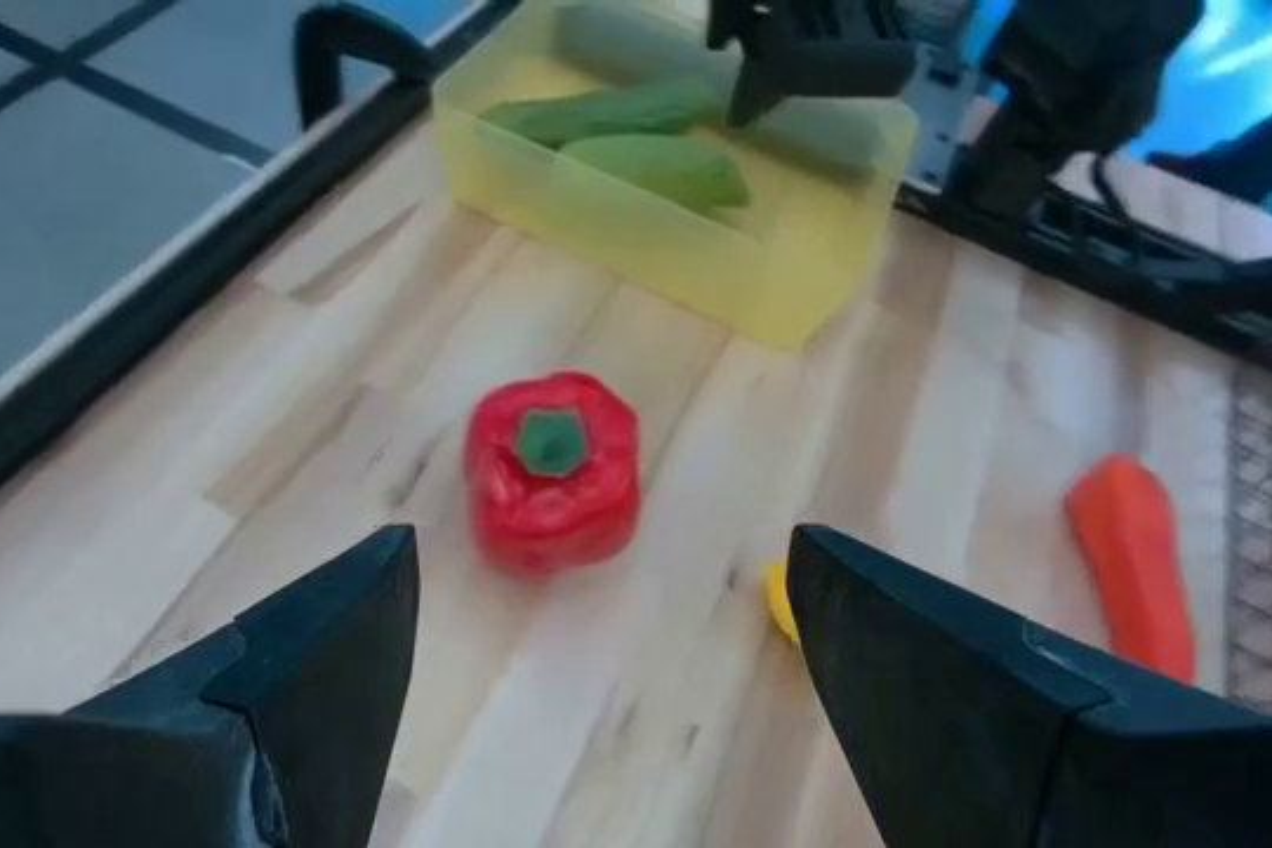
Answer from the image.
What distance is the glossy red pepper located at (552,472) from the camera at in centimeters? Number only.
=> 29.1
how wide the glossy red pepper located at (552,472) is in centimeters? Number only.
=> 6.8
